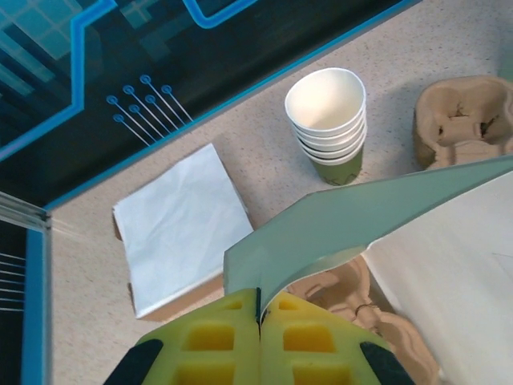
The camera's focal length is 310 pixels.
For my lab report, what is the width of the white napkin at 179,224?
Maybe 20.5 centimeters.

